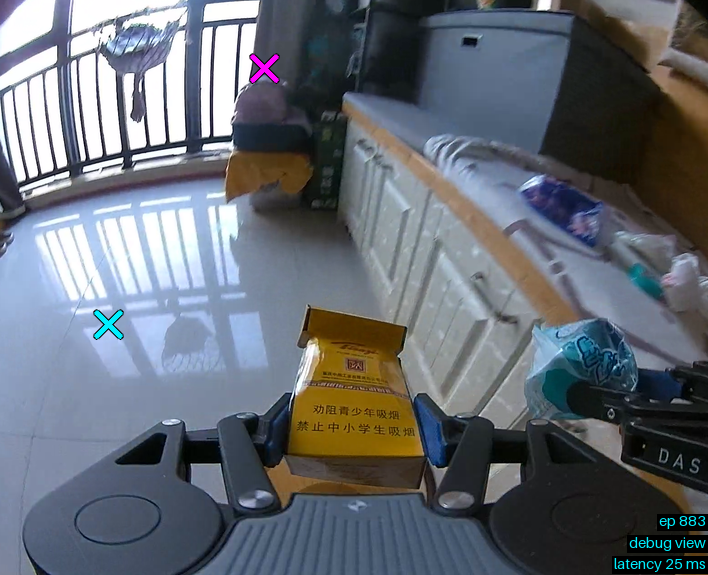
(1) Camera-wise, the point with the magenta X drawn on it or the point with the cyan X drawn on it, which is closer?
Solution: the point with the cyan X drawn on it
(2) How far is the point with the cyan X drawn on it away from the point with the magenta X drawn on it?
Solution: 136.1 centimetres
